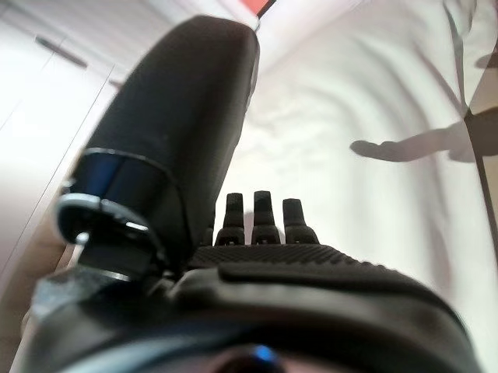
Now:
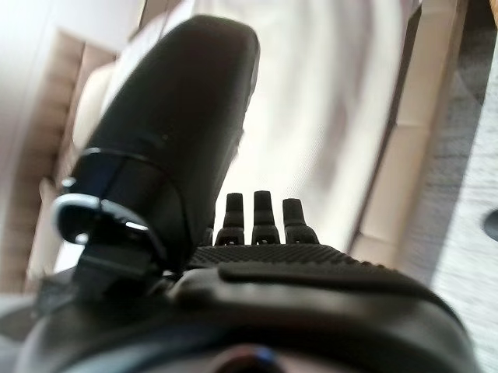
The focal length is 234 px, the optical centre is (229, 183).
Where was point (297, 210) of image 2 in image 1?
on the gripper
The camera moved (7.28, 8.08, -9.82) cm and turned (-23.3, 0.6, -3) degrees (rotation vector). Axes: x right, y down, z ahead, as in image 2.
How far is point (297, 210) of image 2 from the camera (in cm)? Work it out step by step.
Same point in image 1: it moves with the camera, so can't triangulate
Depth ≈ 16.0 cm
